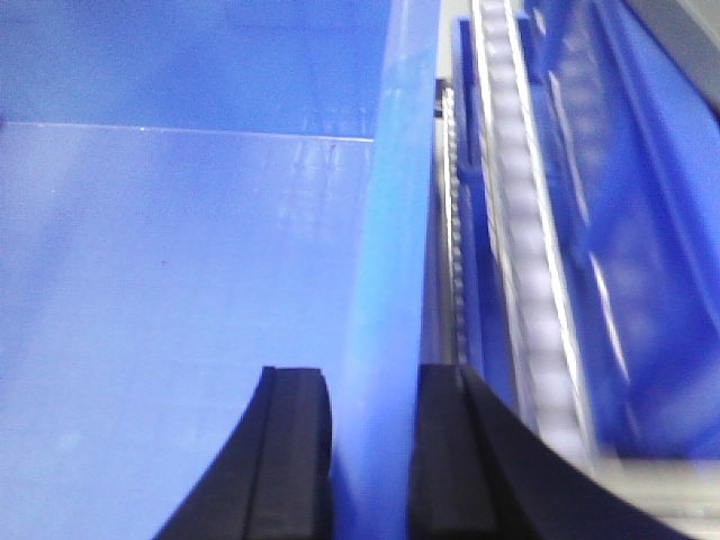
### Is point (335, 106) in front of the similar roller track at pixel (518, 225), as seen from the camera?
Yes

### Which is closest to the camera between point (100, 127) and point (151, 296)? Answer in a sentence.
Point (151, 296) is nearer.

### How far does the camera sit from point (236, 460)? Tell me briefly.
About 8.4 centimetres.

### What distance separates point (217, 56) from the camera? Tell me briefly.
Looks like 32.0 centimetres.

